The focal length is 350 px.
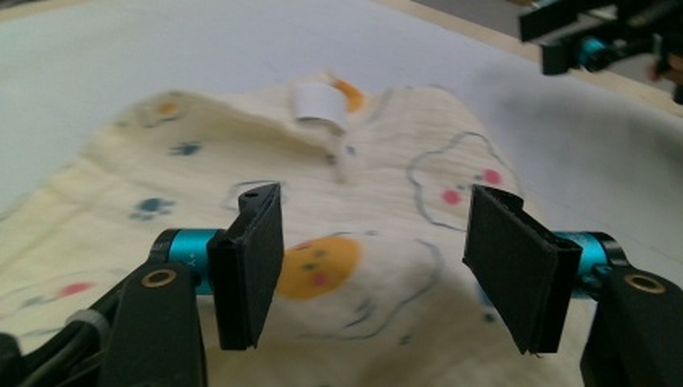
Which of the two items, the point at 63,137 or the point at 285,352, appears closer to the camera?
the point at 285,352

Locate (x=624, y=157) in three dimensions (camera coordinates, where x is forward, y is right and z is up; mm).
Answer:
(252, 206, 25)

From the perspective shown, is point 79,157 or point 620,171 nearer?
point 79,157

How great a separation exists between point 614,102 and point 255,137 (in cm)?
32.0

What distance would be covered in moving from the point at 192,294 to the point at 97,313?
0.018 metres

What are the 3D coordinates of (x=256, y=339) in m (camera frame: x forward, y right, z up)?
(0.076, -0.018, -0.032)

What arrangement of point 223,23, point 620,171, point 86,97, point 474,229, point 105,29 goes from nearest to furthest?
point 474,229, point 86,97, point 620,171, point 105,29, point 223,23

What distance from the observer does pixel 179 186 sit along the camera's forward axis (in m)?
0.178

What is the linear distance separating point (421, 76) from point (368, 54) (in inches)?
2.06

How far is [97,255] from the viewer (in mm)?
147

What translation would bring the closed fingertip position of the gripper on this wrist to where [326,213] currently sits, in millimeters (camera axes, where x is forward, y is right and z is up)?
(58, -18, -4)

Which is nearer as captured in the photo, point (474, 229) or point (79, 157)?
point (474, 229)

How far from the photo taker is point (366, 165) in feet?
0.652

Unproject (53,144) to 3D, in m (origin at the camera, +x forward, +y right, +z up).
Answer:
(0.186, -0.155, 0.026)

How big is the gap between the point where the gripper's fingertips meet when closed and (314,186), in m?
0.077

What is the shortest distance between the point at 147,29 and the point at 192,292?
0.298 meters

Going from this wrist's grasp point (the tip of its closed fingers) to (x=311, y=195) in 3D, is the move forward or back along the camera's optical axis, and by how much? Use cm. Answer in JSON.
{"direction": "forward", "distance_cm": 6.8}

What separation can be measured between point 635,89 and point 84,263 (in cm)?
46.7

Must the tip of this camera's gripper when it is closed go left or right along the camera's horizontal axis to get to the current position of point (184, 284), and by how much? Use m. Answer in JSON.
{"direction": "left", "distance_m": 0.040}

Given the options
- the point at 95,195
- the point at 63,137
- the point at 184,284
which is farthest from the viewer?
the point at 63,137

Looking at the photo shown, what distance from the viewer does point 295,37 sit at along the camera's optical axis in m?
0.310

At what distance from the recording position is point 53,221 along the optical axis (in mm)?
155

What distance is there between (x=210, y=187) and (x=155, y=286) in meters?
0.123

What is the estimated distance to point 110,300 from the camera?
0.218 feet

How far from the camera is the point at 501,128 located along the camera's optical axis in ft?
0.838

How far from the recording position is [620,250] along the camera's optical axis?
7.7 centimetres

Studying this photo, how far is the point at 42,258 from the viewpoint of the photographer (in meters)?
0.143
